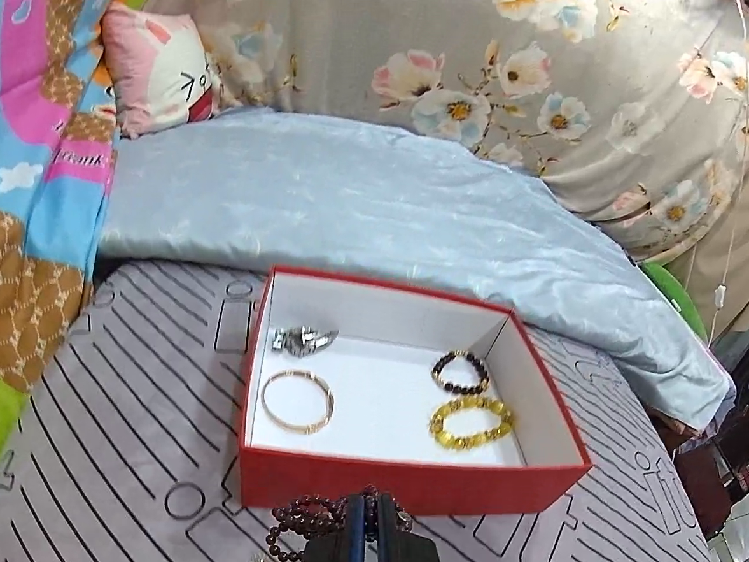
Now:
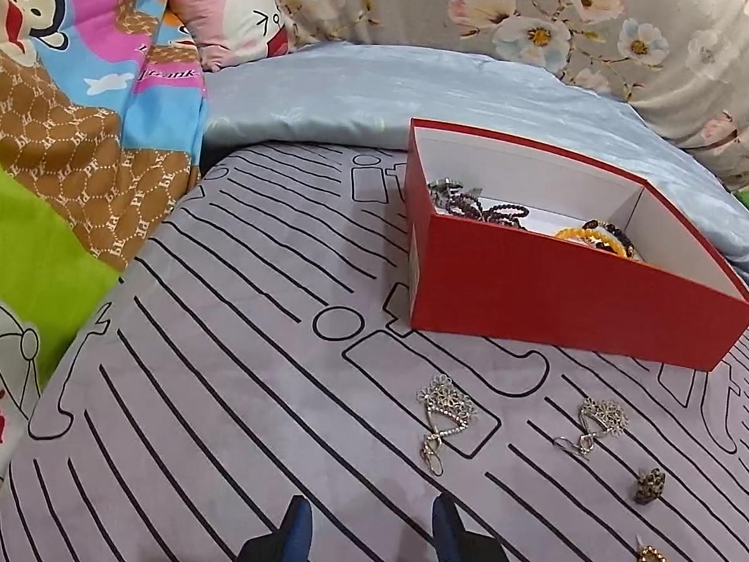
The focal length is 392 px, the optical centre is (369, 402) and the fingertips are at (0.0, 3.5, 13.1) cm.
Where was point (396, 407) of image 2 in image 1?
out of view
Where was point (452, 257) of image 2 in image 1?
[260, 473]
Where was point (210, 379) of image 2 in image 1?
[91, 547]
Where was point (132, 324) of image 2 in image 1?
[30, 481]
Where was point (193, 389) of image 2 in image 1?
[80, 553]
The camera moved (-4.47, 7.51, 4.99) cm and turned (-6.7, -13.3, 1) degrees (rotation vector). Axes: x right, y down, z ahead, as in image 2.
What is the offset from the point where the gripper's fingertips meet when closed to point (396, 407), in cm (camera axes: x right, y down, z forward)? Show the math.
Same point in image 1: out of view, so can't triangulate
Depth by eye ≈ 17.0 cm
Right of the camera = (x - centre x) * depth / focal length = (396 - 369) * 17.0 / 392 = 1.2 cm
Down from the camera = (y - centre y) * depth / focal length = (407 - 402) * 17.0 / 392 = 0.2 cm
From the fingertips = (right, down, depth) - fingertips = (1.2, 0.2, 17.0) - (0.0, 3.5, 13.1) = (1.2, -3.3, 3.9) cm
Would the fingertips close on that exact spot? no
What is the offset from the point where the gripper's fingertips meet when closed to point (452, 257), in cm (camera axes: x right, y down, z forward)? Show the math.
Same point in image 1: (260, 473)
Lens distortion: small
Corrected for the turn = (260, 473) rotated by (6.7, 13.3, -1) degrees = (355, 426)
Parallax in y = 426 - 257 = 169 px
Pixels from centre = 426 - 402 = 24 px
Depth = (focal length * move down - pixels from centre * move ahead) / parallax = (392 * 7.51 - 24 * 4.99) / 169 = (2943.92 - 119.76) / 169 = 2824.16 / 169 = 16.7 cm
Right of the camera ≈ 3.8 cm
Down from the camera ≈ -6.6 cm
From the fingertips = (right, down, depth) - fingertips = (3.8, -6.6, 16.7) - (0.0, 3.5, 13.1) = (3.8, -10.1, 3.6) cm
Would the fingertips close on that exact spot? no
